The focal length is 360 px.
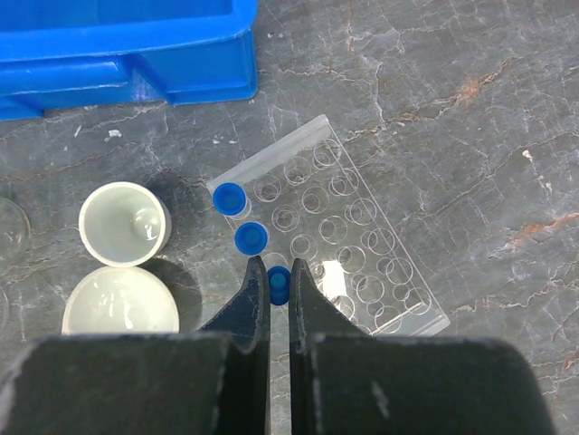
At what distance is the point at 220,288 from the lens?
0.221m

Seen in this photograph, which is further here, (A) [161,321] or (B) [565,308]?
(B) [565,308]

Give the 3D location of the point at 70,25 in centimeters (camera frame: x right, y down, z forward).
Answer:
(-13.7, -12.1, 22.0)

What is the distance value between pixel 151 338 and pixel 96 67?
156 millimetres

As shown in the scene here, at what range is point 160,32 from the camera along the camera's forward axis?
0.460 ft

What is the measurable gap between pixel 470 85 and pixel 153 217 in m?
0.221

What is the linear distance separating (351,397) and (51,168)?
249 millimetres

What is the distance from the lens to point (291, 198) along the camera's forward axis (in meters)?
0.224

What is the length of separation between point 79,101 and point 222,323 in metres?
0.195

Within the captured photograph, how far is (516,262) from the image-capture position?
22.7 centimetres

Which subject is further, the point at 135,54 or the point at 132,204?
the point at 132,204

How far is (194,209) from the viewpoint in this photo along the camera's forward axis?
22.2cm

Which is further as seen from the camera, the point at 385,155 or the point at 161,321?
the point at 385,155

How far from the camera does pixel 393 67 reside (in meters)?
0.229

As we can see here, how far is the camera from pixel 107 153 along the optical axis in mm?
222

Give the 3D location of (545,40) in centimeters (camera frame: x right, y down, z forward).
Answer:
(17.2, -11.8, 23.3)

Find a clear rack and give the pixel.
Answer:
[362, 244]

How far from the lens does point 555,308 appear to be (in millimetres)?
226

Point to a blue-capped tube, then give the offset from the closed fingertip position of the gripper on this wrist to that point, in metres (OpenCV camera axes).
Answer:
[280,286], offset (-0.001, 0.001, -0.037)
